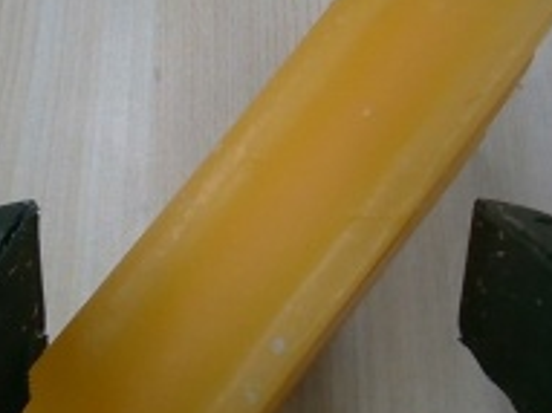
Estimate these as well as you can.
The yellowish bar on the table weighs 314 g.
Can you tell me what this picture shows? A long yellow-orange bar lies diagonally across a pale wood-grain surface, with a dark gripper finger at each side.
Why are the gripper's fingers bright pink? They aren't pink; they're dark, nearly black.
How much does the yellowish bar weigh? The yellowish bar weighs 314 g.
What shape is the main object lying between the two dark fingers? A long, straight bar
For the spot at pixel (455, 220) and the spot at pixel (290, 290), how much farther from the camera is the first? ~0.074 m.
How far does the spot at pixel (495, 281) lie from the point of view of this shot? ~0.094 m.
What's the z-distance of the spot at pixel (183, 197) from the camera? ~0.090 m.
